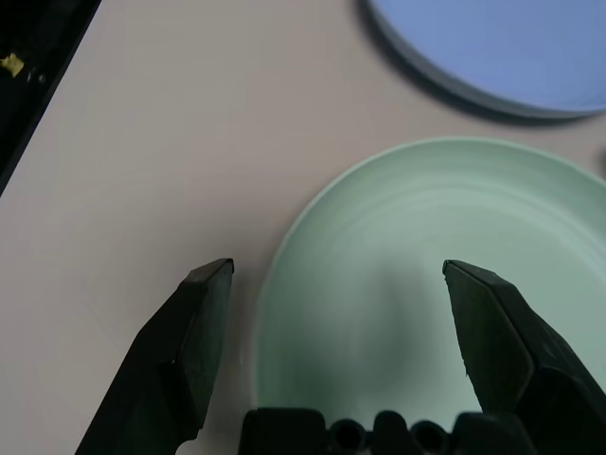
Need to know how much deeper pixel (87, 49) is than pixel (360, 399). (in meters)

approximately 0.055 meters

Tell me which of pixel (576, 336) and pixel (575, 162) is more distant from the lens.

pixel (575, 162)

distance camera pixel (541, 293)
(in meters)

approximately 0.171 meters

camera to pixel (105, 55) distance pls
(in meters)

approximately 0.202 meters

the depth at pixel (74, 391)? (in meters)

approximately 0.141 meters

